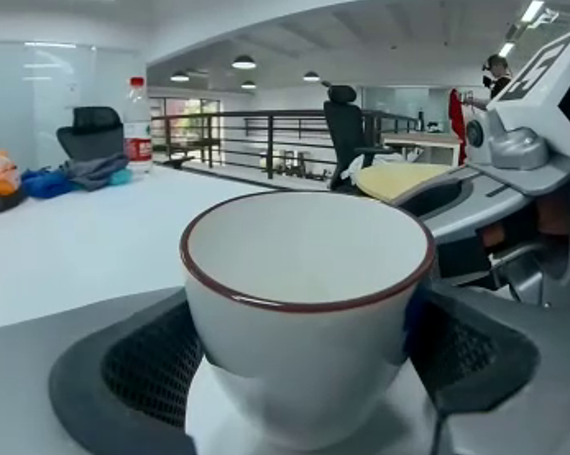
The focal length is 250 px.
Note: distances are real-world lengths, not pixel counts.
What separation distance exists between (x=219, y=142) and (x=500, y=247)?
4.773 meters

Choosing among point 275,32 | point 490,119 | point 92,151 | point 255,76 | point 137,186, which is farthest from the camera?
point 255,76

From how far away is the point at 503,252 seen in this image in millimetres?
102

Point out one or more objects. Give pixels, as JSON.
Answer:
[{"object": "cup", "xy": [304, 306]}]

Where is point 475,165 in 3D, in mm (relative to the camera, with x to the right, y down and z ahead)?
(126, -36, 133)

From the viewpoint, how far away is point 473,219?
9.6 centimetres

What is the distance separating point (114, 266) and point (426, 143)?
2.524 metres

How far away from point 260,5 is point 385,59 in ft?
10.102

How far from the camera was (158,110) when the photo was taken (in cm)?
473.6

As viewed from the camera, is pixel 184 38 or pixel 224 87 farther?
pixel 224 87

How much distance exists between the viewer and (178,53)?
11.420ft

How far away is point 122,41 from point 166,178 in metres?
5.307

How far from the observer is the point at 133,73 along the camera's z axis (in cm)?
391.7

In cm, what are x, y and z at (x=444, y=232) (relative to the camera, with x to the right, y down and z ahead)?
(7.2, 0.5, 10.1)

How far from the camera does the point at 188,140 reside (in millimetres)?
4604

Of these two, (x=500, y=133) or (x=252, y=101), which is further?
(x=252, y=101)

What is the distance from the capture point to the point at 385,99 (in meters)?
4.526

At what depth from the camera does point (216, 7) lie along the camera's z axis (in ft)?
8.687
